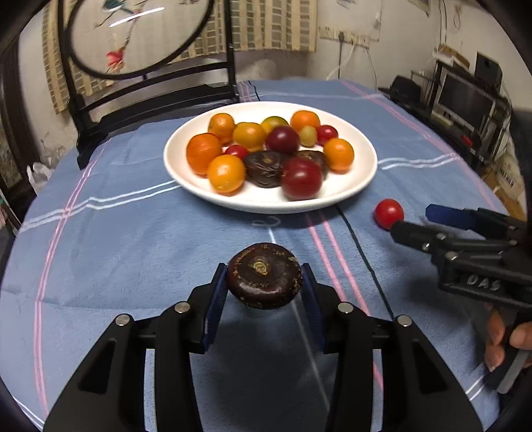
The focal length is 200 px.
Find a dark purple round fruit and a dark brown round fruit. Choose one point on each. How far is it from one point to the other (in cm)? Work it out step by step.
Dark purple round fruit: at (283, 140), depth ≈ 20.9 cm
Dark brown round fruit: at (265, 276), depth ≈ 10.6 cm
Difference in the image plane ≈ 11.7 cm
Depth difference = 20.9 - 10.6 = 10.3 cm
Total distance = √(difference in the image plane² + depth difference²) = √(11.7² + 10.3²) = 15.6 cm
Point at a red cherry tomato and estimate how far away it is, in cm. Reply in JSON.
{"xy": [388, 210], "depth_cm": 16.4}
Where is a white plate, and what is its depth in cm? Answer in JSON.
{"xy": [246, 203], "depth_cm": 14.9}
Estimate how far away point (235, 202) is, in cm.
15.0
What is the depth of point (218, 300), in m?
0.09
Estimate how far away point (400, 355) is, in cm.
4.6
